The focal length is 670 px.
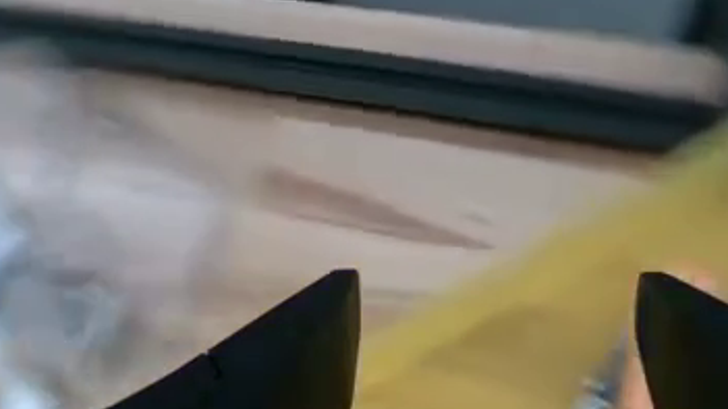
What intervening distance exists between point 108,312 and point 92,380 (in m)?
0.03

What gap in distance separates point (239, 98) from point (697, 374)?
0.809 ft

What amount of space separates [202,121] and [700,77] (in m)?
0.20

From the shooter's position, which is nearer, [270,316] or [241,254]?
[270,316]

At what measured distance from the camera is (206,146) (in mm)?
300

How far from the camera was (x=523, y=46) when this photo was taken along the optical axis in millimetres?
248

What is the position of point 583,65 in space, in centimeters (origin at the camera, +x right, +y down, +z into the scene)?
(8.1, -5.1, 23.8)

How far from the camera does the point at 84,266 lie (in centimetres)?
30.5

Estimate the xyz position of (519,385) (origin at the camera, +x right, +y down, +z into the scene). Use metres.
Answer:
(0.057, 0.065, 0.241)

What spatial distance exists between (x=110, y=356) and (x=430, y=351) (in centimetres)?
13.5

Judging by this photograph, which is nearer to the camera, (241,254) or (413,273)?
(413,273)

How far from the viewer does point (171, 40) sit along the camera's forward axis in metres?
0.30

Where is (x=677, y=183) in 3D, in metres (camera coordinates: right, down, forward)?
(0.113, -0.007, 0.231)

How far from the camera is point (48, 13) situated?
12.67 inches

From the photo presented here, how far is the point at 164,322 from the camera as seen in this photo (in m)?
0.29

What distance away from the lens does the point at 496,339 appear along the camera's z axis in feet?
0.81

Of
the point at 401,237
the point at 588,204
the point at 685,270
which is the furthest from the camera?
the point at 401,237

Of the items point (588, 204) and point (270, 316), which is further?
point (588, 204)

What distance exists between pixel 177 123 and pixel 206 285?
74 mm

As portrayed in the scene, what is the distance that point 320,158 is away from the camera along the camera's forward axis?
281 mm

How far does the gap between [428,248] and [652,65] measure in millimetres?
107

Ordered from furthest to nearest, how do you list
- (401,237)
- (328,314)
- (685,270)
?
1. (401,237)
2. (685,270)
3. (328,314)

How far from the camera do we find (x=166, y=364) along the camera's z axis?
0.933 feet
